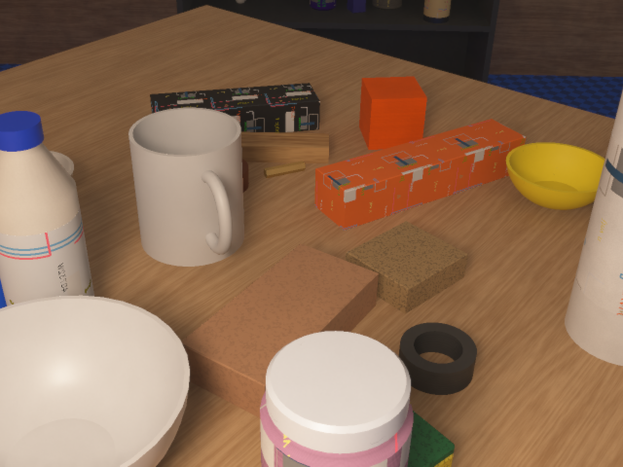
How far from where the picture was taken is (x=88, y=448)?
45.8cm

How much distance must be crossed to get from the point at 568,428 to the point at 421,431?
107mm

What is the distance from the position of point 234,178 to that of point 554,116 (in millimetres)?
432

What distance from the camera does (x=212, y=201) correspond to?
0.594m

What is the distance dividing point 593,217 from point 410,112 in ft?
0.969

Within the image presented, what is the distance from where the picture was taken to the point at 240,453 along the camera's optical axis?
0.462 m

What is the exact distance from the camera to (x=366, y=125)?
0.798 meters

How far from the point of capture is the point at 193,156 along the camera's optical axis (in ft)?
1.861

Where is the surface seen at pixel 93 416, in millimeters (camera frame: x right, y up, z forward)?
(-133, -112, 478)

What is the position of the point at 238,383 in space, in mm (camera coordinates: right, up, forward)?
(-45, -92, 481)

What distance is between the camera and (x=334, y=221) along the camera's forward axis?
676 millimetres

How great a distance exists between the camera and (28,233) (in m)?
0.481

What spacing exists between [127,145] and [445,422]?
0.457 m

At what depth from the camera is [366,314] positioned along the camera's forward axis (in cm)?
57.1

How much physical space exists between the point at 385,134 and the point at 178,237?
27.4 centimetres

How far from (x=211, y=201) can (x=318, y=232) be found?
11.1 centimetres

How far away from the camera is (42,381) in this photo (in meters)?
0.485

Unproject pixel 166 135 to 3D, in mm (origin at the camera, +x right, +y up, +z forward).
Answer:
(-119, 80, 641)
